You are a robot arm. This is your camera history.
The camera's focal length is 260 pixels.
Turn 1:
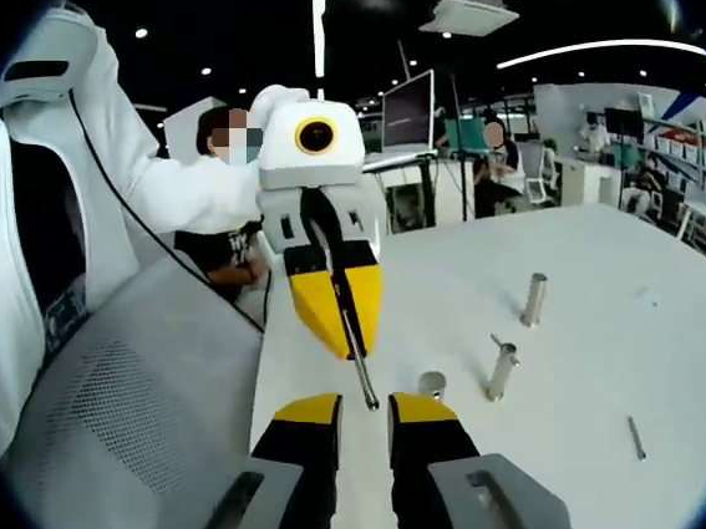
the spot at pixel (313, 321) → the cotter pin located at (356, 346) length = 1.0 in
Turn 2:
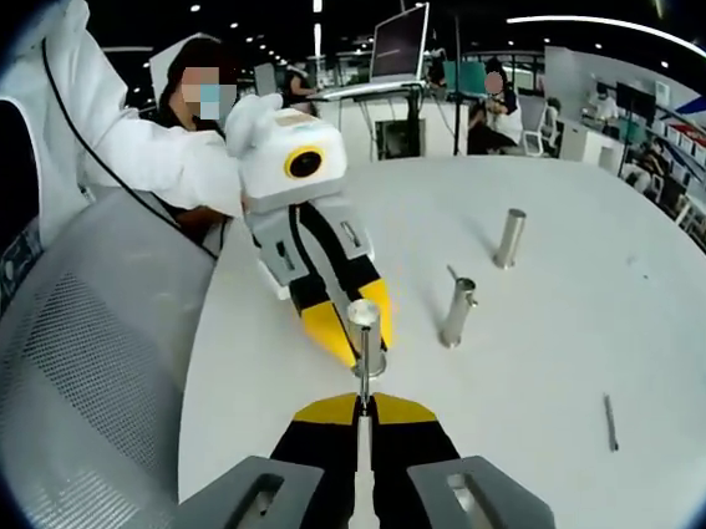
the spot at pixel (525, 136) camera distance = 69.1 in
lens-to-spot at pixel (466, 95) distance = 56.0 in
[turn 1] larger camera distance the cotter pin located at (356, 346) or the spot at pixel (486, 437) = the spot at pixel (486, 437)
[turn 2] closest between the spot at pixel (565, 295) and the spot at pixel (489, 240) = the spot at pixel (565, 295)
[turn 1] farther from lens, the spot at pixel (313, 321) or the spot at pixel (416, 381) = the spot at pixel (416, 381)
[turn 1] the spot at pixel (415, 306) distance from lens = 13.5 in
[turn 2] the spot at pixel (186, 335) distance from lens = 9.3 in
